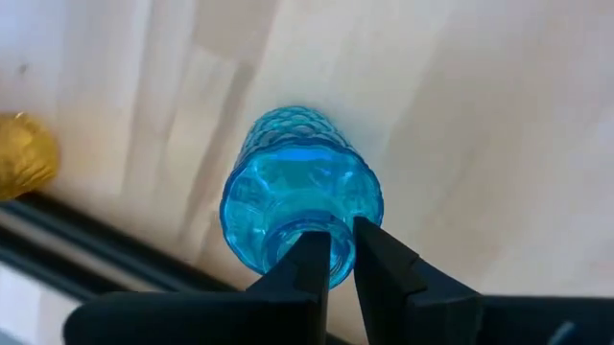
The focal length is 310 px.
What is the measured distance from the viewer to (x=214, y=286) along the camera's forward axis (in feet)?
0.80

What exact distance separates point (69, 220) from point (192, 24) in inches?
7.13

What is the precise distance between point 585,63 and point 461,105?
6.2cm

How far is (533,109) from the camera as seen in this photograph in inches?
6.75

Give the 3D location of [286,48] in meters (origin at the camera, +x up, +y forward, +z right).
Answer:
(0.077, 0.186, -0.014)

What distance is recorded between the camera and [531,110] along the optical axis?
17.2cm

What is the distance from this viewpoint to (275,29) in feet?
0.60

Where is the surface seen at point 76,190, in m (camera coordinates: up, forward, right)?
(-0.011, 0.250, -0.190)

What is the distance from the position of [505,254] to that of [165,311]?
220 millimetres

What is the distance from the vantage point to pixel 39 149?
0.23 meters

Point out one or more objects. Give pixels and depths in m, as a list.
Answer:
- teal vase [299, 197]: 0.101 m

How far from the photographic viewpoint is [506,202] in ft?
0.62

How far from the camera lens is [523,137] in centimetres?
17.7

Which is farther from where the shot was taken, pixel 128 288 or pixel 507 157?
pixel 128 288

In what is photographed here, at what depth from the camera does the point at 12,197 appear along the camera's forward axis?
22.9 cm

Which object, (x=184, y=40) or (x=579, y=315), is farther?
(x=184, y=40)

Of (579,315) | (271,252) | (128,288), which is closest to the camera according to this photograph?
(579,315)

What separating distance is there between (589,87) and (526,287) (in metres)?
0.13
